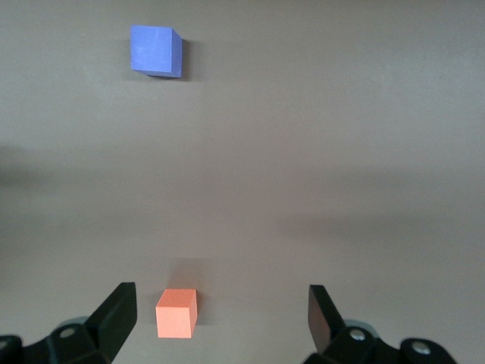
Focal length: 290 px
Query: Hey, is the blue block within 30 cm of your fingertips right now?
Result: No
